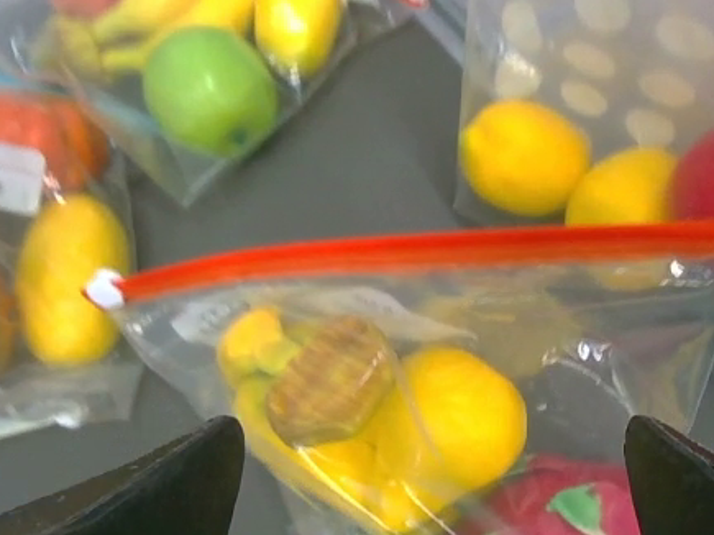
If this image loads line by line from the top down, which of the zip strip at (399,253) or the yellow fruit at (522,153) appears on screen first?
Answer:
the yellow fruit
If I put my fingers on the left side of the zip strip, from the camera's view, are they between the zip strip and the yellow fruit at (522,153)?
Answer:
no
If the zip strip tows the yellow fruit at (522,153) behind it, which way is the pair heading in the image, left or right?
Answer:
left
If I tell someone to run a cable straight from the camera to one object, which needs less cable, the zip strip or the yellow fruit at (522,153)?
Answer:
the zip strip
